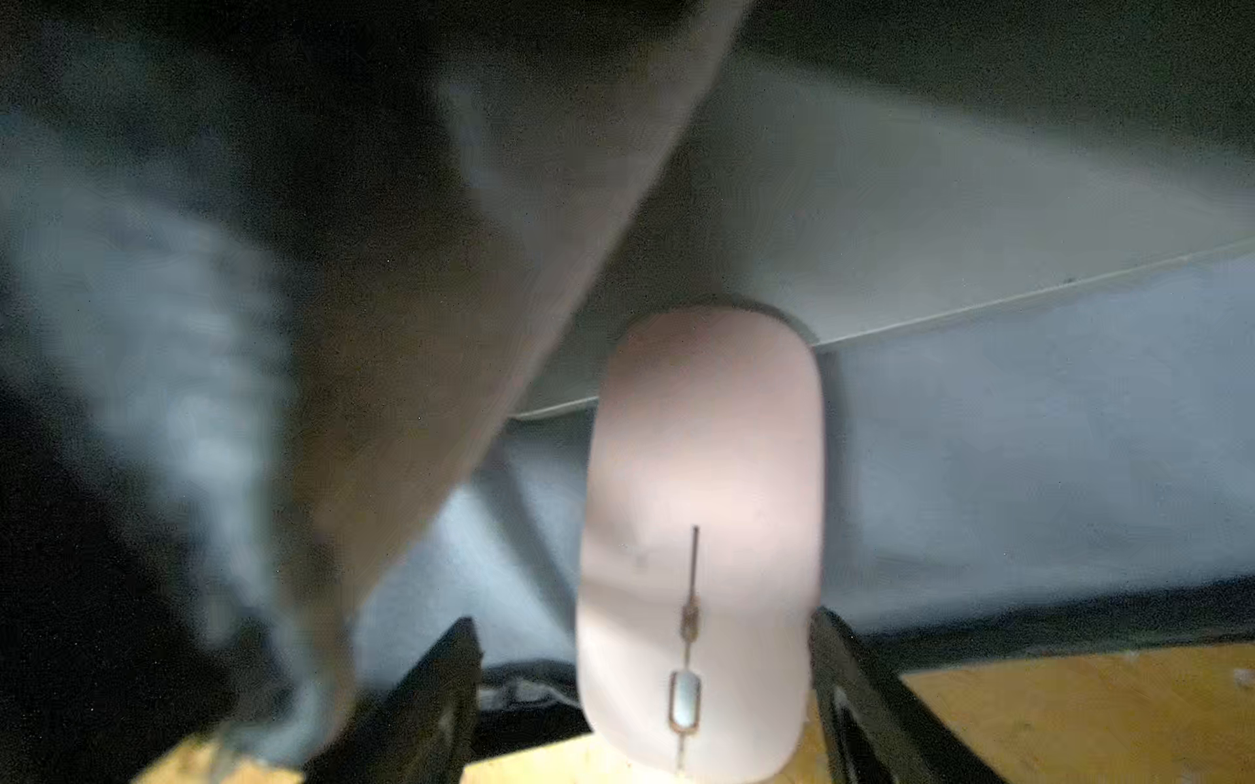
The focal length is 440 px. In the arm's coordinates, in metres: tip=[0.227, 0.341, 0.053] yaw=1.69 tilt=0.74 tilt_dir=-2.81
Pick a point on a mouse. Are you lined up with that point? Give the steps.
Mouse: at (703, 507)
Spot straight below the gripper: (638, 628)
Gap right in the picture ≈ 0.017 m
Gap up in the picture ≈ 0.027 m
Picture right, in the arm's axes = (cos(yaw), sin(yaw)) = (cos(1.69), sin(1.69)) = (-0.119, 0.993)
Picture up, in the arm's axes = (-sin(yaw), cos(yaw)) = (-0.993, -0.119)
Move = gap right · picture right + gap up · picture up = 0.017 · (-0.119, 0.993) + 0.027 · (-0.993, -0.119) = (-0.029, 0.014) m
Goal = tip + move = (0.227, 0.341) + (-0.029, 0.014) = (0.198, 0.355) m
Distance to move = √((-0.029)² + 0.014²) = 0.032 m
Lined up (within 0.02 m)? 0.032 ≥ 0.02, so no
